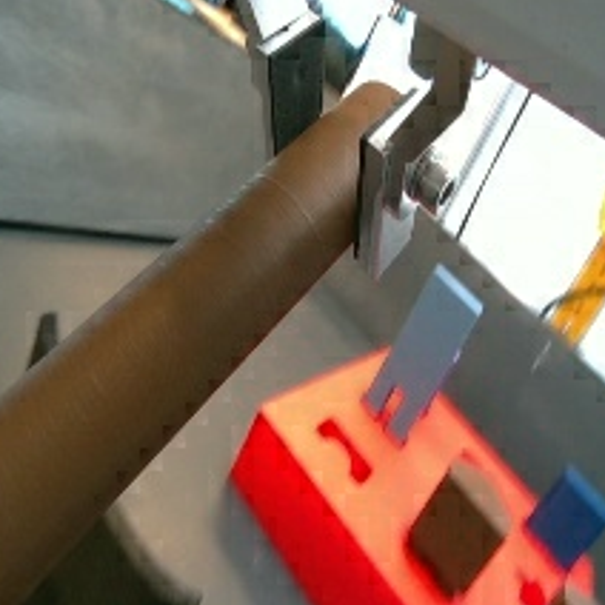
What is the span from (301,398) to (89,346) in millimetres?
225

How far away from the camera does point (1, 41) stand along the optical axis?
0.353 m

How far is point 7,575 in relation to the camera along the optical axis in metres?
0.096

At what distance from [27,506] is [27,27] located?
0.382 m

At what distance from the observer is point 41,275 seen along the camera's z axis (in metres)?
0.337

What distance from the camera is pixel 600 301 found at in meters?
0.495

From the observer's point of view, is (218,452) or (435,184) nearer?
(435,184)

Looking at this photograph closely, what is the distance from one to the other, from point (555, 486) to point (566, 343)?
163mm

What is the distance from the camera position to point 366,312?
0.579 m

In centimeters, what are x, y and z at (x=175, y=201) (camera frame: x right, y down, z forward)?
(-13.5, -8.1, 47.7)

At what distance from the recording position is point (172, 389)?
4.22 inches

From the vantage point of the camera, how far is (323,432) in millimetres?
326

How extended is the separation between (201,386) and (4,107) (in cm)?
34.3

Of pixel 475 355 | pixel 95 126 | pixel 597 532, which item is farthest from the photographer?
pixel 475 355

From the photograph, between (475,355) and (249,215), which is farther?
(475,355)

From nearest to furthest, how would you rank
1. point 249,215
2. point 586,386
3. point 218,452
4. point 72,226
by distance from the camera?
point 249,215 < point 218,452 < point 72,226 < point 586,386

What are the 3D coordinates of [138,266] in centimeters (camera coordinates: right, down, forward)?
(-15.1, -2.5, 41.2)

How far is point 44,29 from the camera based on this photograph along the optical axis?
1.249 ft

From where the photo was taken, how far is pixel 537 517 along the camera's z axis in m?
0.364

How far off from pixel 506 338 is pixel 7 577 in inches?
19.82

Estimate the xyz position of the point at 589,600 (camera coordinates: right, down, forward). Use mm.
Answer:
(157, 123, 240)

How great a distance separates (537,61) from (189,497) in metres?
0.265

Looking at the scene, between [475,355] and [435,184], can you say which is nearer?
[435,184]
